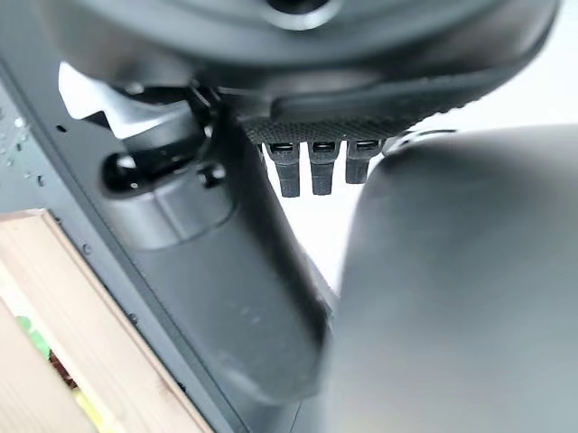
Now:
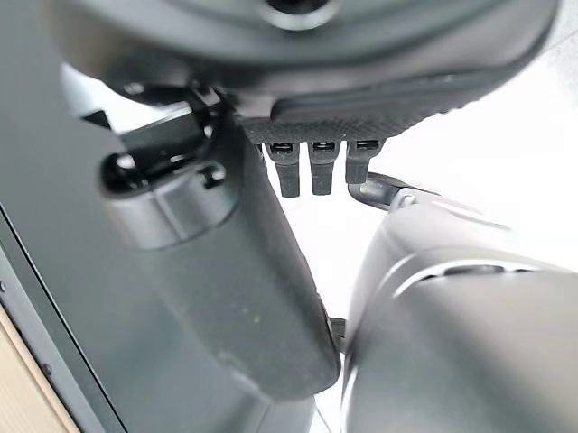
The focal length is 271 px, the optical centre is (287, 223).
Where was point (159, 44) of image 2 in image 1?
on the gripper
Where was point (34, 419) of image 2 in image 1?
[140, 347]
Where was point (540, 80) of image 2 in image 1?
out of view
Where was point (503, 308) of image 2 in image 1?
out of view
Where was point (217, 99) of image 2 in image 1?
on the gripper
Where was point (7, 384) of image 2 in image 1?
[115, 320]
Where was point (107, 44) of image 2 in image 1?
on the gripper
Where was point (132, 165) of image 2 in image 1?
on the gripper
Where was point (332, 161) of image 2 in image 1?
on the gripper
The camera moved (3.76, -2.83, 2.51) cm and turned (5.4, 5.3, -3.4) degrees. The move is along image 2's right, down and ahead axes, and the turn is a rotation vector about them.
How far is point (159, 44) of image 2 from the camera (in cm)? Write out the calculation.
Match in image 1: it moves with the camera, so can't triangulate
Estimated depth ≈ 4.6 cm
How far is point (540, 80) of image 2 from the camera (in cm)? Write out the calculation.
Match in image 1: out of view, so can't triangulate
Estimated depth ≈ 47.1 cm
